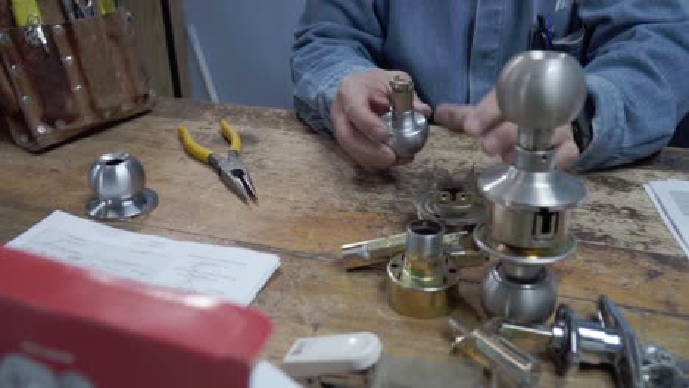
How far should the jaws open to grab the disassembled lock part at (530, 187)? -> 6.5 cm
What is the true length of the disassembled lock part at (530, 187), not its size in pixels? -> 16.5 cm
Tell me the width of the brass lock cylinder at (423, 274) in the real world. -> 4.7 cm
If you stretched a string from the brass lock cylinder at (423, 274) straight to the white plastic part at (333, 354), how long would it be? -> 11.4 cm
Determine whether the chrome doorknob ball at (541, 90) is wider than 2 cm. (Y/N) -> Y
How far away does the brass lock cylinder at (423, 274) sit from the point where this was shot? -> 72.0 cm
